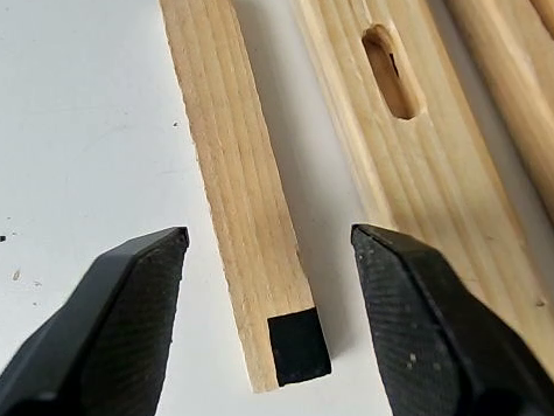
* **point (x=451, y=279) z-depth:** 7cm
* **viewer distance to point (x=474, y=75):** 14cm
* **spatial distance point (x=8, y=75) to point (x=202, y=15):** 8cm
